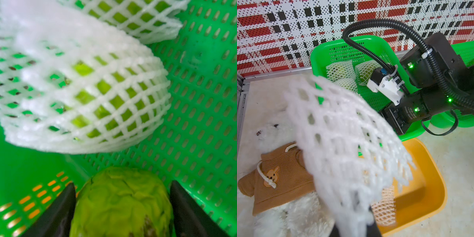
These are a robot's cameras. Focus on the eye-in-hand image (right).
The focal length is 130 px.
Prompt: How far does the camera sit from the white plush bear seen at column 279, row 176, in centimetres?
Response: 27 cm

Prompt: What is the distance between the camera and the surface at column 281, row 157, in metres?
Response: 0.29 m

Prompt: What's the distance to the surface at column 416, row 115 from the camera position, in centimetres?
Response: 26 cm

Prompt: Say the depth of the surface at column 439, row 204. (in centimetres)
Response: 29 cm

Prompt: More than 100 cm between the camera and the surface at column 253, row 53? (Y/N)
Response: N

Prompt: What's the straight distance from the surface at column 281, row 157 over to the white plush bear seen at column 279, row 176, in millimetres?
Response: 36 mm

